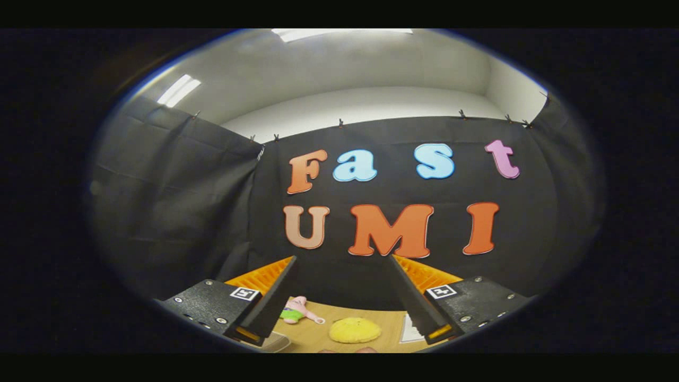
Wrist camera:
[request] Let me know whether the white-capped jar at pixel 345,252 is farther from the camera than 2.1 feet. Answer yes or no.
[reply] I'd need a view that shows the white-capped jar, and this one doesn't.
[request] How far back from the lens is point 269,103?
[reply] 5.3 feet
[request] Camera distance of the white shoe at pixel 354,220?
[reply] This photo doesn't show any white shoe.
